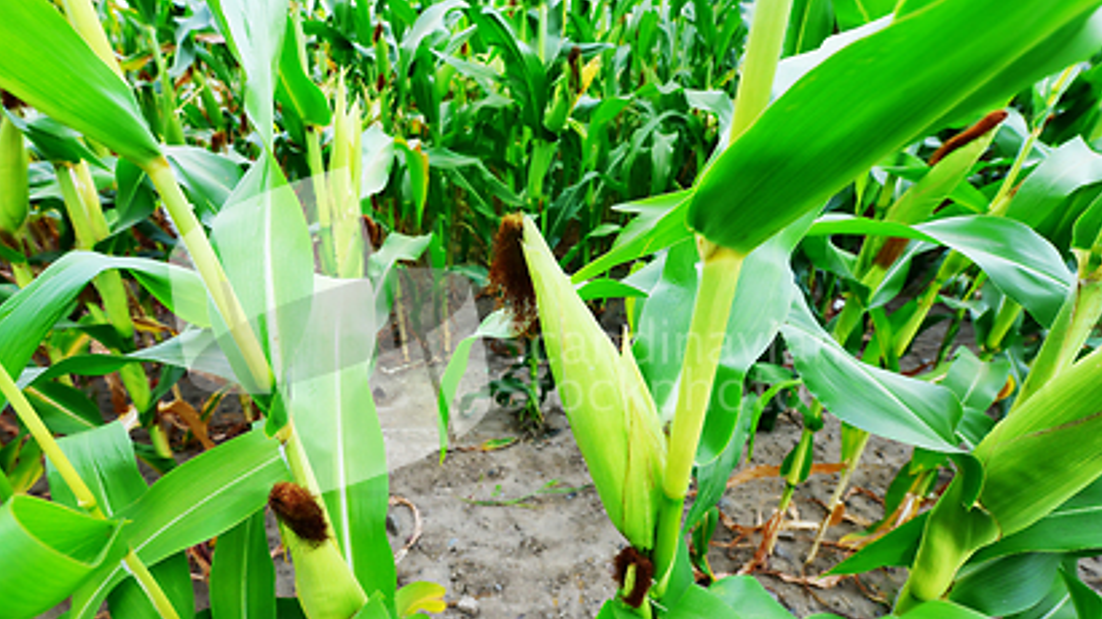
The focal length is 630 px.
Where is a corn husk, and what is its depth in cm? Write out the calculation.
Pixel: (601, 397)
Edges: (526, 218), (652, 545)
Size in the image = √((652 - 526)² + (545 - 218)²) = 350 px
Real size ≈ 23.6 cm
Distance = focal length × real size / size in the image = 630 × 23.6 / 350 = 42.5 cm
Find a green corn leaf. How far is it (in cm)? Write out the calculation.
Pixel: (344, 424)
Edges: (325, 280), (368, 593)
Size in the image = √((368 - 325)² + (593 - 280)²) = 316 px
Real size ≈ 24.7 cm
Distance = focal length × real size / size in the image = 630 × 24.7 / 316 = 49.2 cm
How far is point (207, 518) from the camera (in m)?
0.470
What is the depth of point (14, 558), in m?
0.263
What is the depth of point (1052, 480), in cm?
41.7
